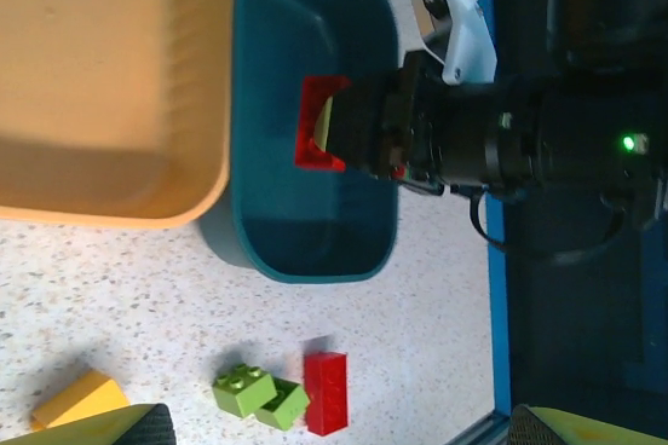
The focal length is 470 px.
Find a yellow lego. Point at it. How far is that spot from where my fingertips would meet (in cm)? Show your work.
Where the fingertips would meet: at (340, 429), depth ≈ 9.3 cm
Yellow lego: at (96, 393), depth ≈ 25.5 cm
Ahead = object depth − fingertip depth = 25.5 − 9.3 = 16.2 cm
Right of the fingertips ≈ -13.1 cm
Down from the fingertips ≈ 4.0 cm
Total distance = √(ahead² + right² + down²) = √(16.2² + (-13.1)² + 4.0²) = 21.2 cm
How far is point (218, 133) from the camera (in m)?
0.277
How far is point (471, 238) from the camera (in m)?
0.613
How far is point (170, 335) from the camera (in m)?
0.318
